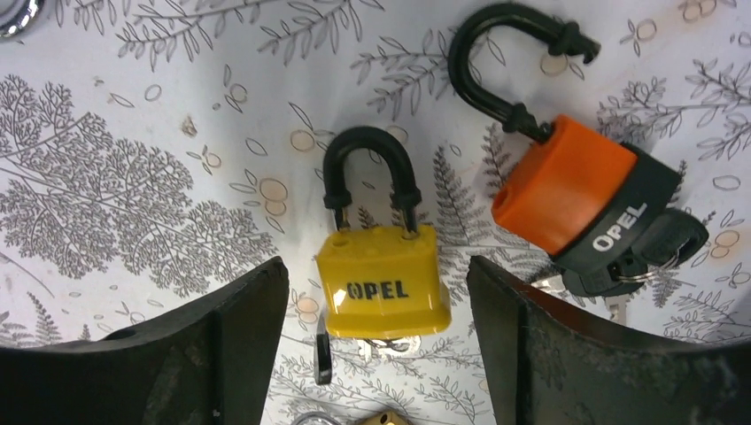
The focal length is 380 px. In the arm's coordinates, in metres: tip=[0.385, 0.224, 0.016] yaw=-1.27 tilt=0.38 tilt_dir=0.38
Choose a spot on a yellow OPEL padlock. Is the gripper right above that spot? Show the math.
Yellow OPEL padlock: at (382, 279)
Where the gripper would land: (377, 263)
Offset right in the picture: about 0.003 m
Offset up in the picture: about 0.002 m
Picture right, in the arm's axes = (cos(yaw), sin(yaw)) = (cos(-1.27), sin(-1.27)) = (0.296, -0.955)
Picture up, in the arm's axes = (-sin(yaw), cos(yaw)) = (0.955, 0.296)
Move = offset right * picture right + offset up * picture up = 0.003 * (0.296, -0.955) + 0.002 * (0.955, 0.296) = (0.003, -0.002) m
New position = tip + move = (0.385, 0.224) + (0.003, -0.002) = (0.388, 0.222) m
Distance to move = sqrt(0.003^2 + (-0.002)^2) = 0.004 m
Lined up (within 0.02 m)? 0.004 < 0.02, so yes
